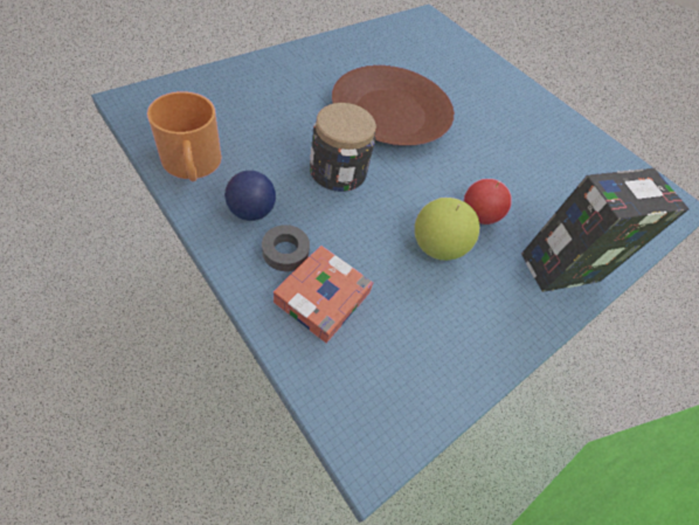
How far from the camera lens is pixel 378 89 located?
30.85 inches

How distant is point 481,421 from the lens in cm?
123.5

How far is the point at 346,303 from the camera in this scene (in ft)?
1.666

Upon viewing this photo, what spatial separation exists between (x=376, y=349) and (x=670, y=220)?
36.4cm

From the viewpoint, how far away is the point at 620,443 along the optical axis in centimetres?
105.4

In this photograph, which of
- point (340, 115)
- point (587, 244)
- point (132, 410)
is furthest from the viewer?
point (132, 410)

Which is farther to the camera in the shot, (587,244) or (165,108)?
(165,108)

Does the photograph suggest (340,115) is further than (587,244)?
Yes

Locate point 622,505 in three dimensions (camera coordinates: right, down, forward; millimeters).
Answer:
(484, 431, 778)

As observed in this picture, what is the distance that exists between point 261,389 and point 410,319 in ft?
2.561

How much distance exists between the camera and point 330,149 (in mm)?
573

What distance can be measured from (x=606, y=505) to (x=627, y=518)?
0.102 metres

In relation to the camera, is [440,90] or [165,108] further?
[440,90]

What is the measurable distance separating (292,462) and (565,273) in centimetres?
85.5

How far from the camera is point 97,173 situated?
1522 millimetres

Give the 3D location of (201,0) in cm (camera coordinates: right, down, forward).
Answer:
(-77.2, -136.7, 223.5)

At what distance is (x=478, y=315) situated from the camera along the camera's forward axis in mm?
558

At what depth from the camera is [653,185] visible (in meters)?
0.497

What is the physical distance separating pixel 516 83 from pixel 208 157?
0.627 m

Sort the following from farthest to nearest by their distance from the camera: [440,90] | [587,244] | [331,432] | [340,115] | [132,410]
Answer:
[132,410] > [440,90] > [340,115] > [587,244] > [331,432]

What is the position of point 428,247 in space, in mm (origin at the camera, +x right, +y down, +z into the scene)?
(102, -19, 559)

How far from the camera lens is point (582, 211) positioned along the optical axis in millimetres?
504

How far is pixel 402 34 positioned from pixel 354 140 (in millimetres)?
484
